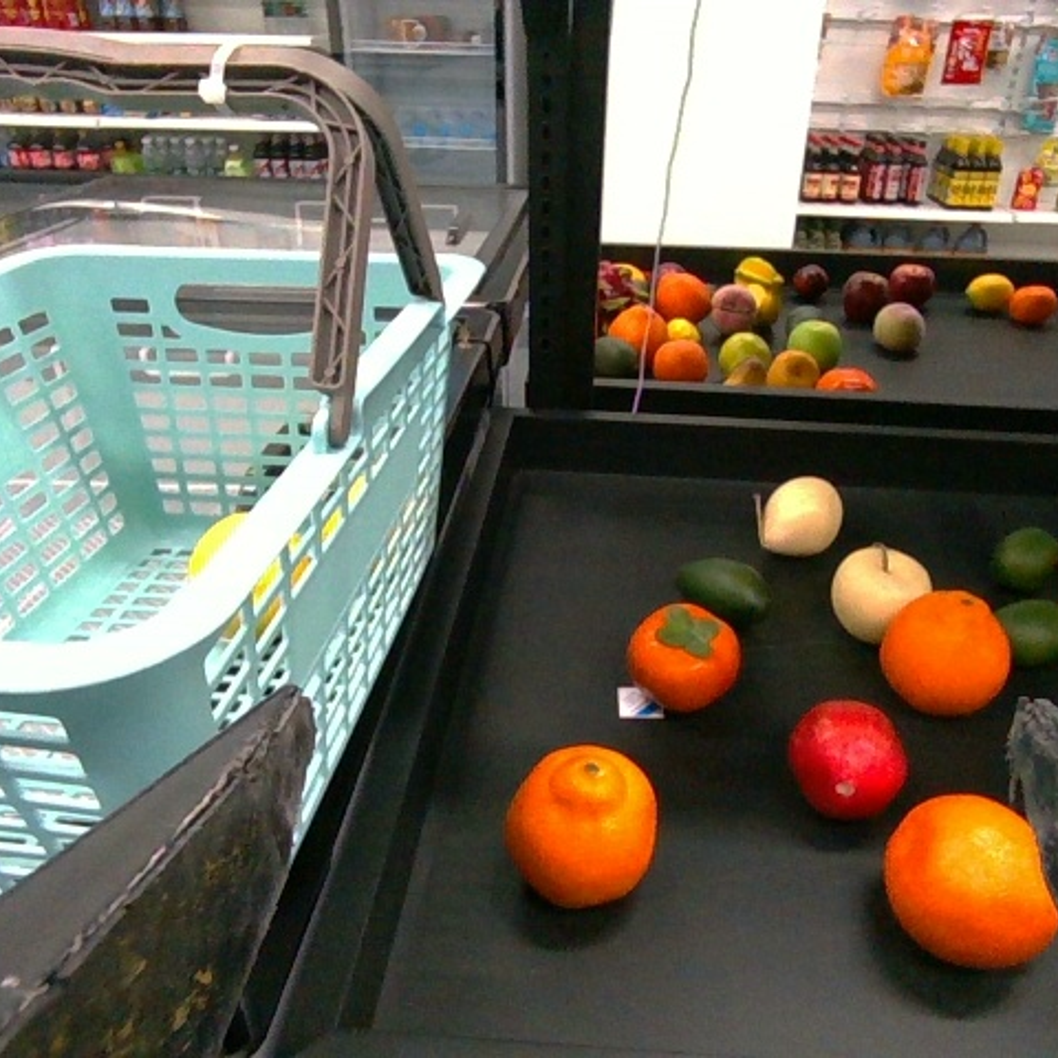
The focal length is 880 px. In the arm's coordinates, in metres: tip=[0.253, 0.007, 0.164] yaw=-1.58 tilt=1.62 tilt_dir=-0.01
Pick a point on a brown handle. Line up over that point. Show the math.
Brown handle: pixel (340, 298)
Going straight down, the gripper lands: below the image
Offset right in the image ~ -0.090 m
Offset up in the image ~ 0.222 m
Image right, in the arm's axes = (cos(yaw), sin(yaw)) = (cos(-1.58), sin(-1.58)) = (-0.009, -1.000)
Image up, in the arm's axes = (-sin(yaw), cos(yaw)) = (1.000, -0.009)
Move = offset right * image right + offset up * image up = -0.090 * (-0.009, -1.000) + 0.222 * (1.000, -0.009) = (0.223, 0.088) m
New position = tip + move = (0.253, 0.007) + (0.223, 0.088) = (0.476, 0.095) m
Distance to move = sqrt(0.223**2 + 0.088**2) = 0.240 m
Lined up before moving (within 0.02 m)? 0.240 >= 0.02, so no
